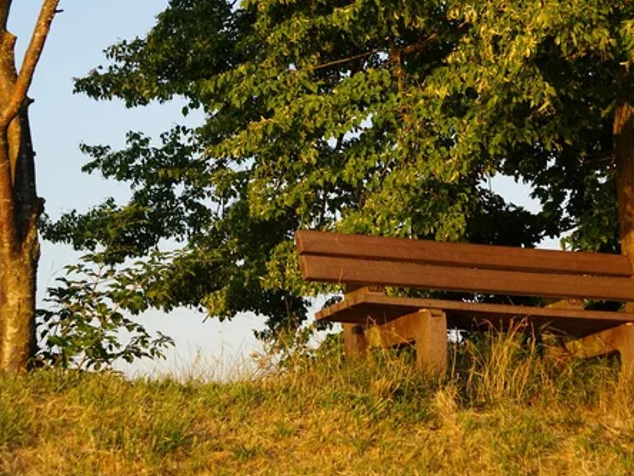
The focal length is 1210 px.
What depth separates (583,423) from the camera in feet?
29.9

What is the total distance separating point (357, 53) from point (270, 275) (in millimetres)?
3088

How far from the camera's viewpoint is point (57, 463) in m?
7.02

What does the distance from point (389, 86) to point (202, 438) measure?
294 inches

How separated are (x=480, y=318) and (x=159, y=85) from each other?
345 inches

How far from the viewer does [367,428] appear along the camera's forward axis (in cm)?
818

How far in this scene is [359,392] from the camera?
868cm

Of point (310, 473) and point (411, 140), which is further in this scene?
point (411, 140)

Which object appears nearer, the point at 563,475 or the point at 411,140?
the point at 563,475

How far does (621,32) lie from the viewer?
10747 millimetres

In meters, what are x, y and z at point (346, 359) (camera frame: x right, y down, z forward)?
(0.24, 1.01, 10.08)

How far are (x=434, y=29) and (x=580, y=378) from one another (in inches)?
203

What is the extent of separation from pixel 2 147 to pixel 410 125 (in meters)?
5.21

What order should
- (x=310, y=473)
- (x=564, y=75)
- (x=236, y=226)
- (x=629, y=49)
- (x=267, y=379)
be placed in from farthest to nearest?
(x=236, y=226) > (x=564, y=75) > (x=629, y=49) > (x=267, y=379) > (x=310, y=473)

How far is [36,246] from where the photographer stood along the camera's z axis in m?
10.1

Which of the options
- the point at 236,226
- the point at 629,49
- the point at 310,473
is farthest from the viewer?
the point at 236,226

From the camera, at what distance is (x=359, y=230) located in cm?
1361

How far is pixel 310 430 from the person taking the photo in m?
8.03

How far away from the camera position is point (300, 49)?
14.7 meters

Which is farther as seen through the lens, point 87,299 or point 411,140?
point 411,140

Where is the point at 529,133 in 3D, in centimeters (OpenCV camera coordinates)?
(226, -111, 1283)

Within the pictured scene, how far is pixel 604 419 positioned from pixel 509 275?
1.59 m

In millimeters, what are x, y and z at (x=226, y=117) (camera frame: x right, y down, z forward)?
(-1207, -1596, 16019)
